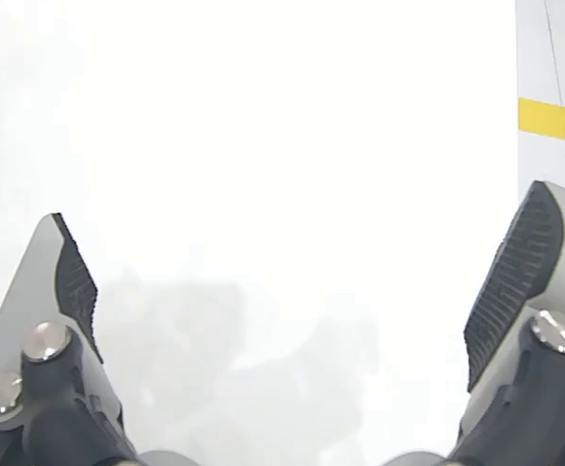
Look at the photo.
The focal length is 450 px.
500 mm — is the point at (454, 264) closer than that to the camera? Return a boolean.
True
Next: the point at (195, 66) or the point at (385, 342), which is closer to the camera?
The point at (385, 342).
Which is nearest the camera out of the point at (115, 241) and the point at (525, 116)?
The point at (115, 241).
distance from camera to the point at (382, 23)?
293 mm.
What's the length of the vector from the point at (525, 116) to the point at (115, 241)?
1055 mm.
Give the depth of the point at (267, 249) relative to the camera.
241 mm.
